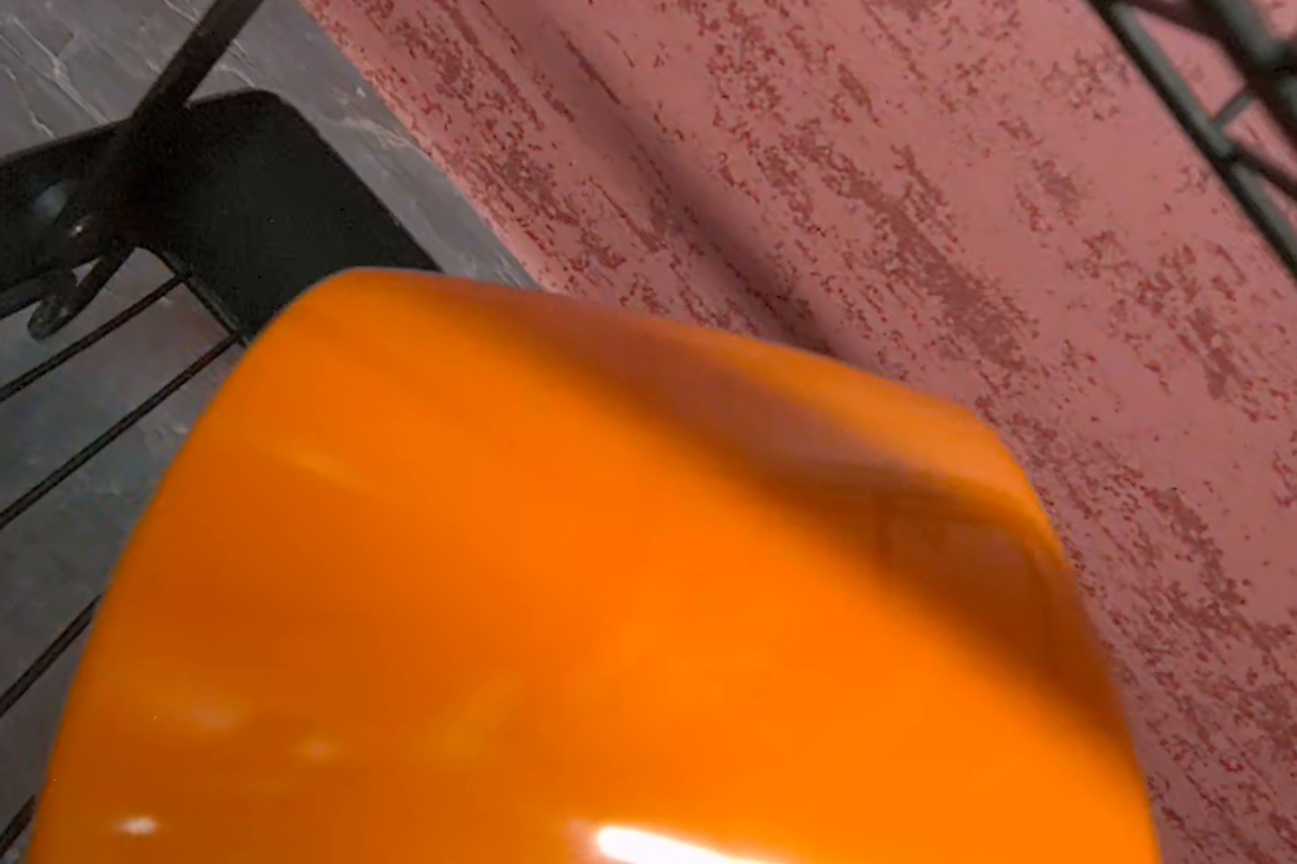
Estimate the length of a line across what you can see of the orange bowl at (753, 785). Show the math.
True size ≈ 6.9 cm
Endpoints: (48, 785), (1141, 785)
Apparent size = 1141 - 48 = 1093 px
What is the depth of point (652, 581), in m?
0.07
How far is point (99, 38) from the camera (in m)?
0.32
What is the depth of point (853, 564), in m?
0.08
